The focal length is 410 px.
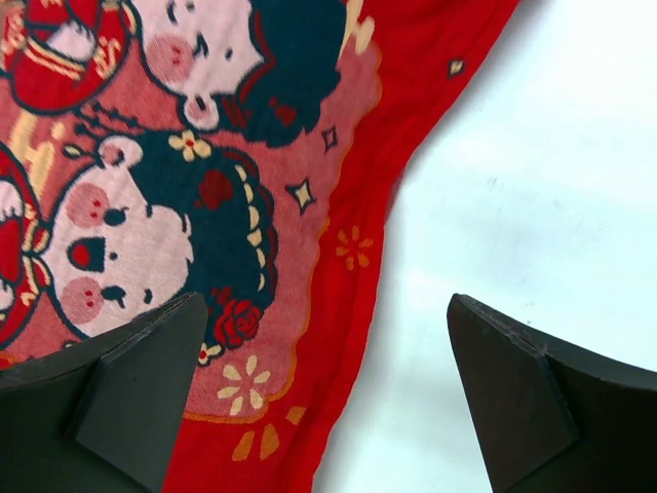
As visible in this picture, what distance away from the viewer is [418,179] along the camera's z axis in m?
0.399

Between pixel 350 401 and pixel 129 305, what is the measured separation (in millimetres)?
239

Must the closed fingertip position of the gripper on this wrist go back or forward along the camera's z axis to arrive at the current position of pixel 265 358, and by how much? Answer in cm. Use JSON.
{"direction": "forward", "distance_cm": 14.1}

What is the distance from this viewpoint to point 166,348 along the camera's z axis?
4.44 inches

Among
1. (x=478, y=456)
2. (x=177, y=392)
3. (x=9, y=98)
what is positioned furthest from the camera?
(x=478, y=456)

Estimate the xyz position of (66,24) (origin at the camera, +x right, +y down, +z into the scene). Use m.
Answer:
(-0.167, -0.141, 0.246)

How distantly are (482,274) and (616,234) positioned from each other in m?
0.133

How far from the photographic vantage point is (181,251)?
25.5 centimetres

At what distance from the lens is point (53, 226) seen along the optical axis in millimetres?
243

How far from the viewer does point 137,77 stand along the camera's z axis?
0.249 meters

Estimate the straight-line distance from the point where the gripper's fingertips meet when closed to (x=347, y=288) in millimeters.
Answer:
199

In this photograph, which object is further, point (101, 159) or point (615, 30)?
point (615, 30)

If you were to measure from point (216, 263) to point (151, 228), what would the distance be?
46 millimetres

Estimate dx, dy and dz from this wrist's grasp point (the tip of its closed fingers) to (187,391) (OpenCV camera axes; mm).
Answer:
(-46, 27, -20)

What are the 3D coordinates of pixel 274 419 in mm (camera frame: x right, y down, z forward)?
(-40, 130, 296)

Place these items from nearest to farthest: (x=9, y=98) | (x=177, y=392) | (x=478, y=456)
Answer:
1. (x=177, y=392)
2. (x=9, y=98)
3. (x=478, y=456)

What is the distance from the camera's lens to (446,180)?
1.302 ft

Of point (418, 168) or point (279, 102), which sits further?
point (418, 168)

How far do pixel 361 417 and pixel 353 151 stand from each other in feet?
0.842

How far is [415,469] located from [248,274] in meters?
0.265

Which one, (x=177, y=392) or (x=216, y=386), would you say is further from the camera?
(x=216, y=386)

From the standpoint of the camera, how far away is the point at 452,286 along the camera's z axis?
0.386m

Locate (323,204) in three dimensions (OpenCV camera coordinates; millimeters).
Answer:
(-3, -33, 325)

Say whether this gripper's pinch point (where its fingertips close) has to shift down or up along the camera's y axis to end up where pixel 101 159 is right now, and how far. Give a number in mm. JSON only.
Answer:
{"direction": "up", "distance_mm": 75}

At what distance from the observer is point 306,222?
31.0cm

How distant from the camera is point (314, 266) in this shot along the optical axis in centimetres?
32.1

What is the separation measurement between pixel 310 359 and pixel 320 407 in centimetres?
4.2
